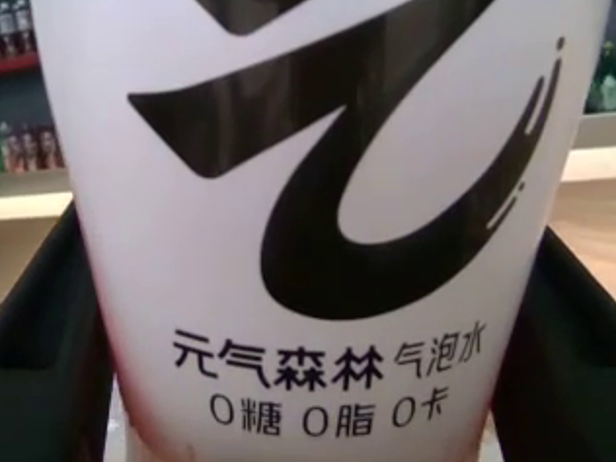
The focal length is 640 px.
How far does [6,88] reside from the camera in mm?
1887

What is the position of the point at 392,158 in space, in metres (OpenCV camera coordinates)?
(0.008, -0.007, 0.064)

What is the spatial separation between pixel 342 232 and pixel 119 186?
25 mm

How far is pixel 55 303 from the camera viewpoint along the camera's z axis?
0.288 ft

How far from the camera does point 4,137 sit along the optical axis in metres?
1.877

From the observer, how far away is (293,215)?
0.216ft

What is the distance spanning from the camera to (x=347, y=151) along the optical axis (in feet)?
0.207

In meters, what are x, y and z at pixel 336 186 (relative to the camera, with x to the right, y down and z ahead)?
(0.003, -0.004, 0.064)

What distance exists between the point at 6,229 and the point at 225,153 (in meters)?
0.605

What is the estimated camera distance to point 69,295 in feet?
0.292

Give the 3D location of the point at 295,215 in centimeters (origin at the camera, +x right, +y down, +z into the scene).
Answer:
(-0.1, -0.2, 6.6)

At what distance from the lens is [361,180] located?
0.212ft

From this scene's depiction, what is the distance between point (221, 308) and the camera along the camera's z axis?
0.236 ft

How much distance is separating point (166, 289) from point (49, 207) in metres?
0.455

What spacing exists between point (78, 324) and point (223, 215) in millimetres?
32

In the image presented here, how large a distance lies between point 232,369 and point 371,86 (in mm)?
37

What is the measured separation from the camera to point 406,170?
0.214 ft

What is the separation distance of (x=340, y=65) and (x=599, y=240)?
47.1 cm
